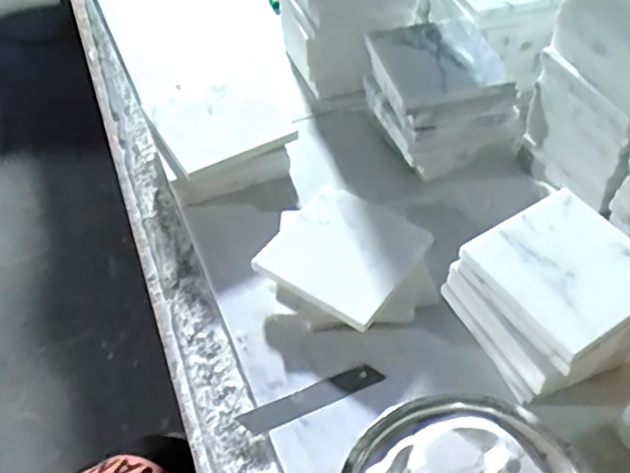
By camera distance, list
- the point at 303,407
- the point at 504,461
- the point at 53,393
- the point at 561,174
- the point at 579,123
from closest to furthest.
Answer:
the point at 504,461
the point at 303,407
the point at 579,123
the point at 561,174
the point at 53,393

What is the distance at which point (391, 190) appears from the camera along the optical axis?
0.558 m

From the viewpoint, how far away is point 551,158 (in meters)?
0.550

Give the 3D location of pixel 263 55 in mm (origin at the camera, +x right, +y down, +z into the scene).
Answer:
(-86, -307, 1120)

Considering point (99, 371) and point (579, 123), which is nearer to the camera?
point (579, 123)

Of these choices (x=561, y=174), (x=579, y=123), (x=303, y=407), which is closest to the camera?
(x=303, y=407)

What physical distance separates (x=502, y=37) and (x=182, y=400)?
1.381 ft

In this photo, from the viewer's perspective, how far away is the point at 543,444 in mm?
392

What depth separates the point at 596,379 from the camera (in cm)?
46.0

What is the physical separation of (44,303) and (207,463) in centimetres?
93.7

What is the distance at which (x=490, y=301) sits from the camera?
16.60 inches

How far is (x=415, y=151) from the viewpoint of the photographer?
553 millimetres

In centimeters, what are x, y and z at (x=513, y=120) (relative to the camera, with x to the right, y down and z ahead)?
(17.2, -10.0, 56.1)

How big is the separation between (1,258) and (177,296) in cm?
90.6

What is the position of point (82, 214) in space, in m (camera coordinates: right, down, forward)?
(-0.455, -0.042, 1.316)

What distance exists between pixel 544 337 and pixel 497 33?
319 millimetres

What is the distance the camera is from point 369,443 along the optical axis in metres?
0.393

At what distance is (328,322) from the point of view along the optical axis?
18.98 inches

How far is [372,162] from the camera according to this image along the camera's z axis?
0.584 meters

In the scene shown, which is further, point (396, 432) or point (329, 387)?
point (329, 387)

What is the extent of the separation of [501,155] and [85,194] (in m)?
0.972

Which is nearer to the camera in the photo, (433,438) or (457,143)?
(433,438)

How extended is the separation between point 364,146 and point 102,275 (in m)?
0.829
